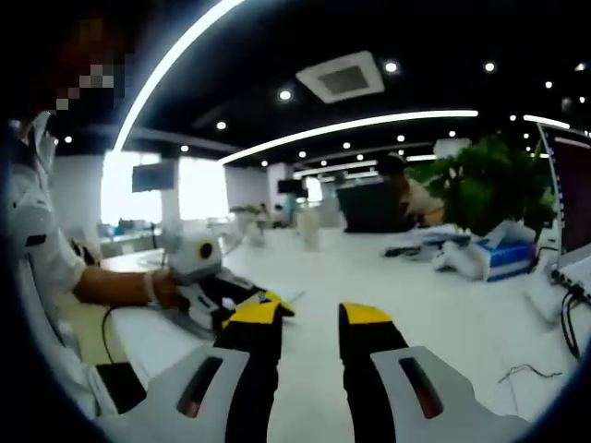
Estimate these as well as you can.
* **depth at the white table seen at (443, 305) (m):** 0.205
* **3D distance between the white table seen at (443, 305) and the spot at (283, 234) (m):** 1.009
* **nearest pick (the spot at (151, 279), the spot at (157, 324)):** spot at (157, 324)
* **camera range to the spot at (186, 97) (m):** 2.467
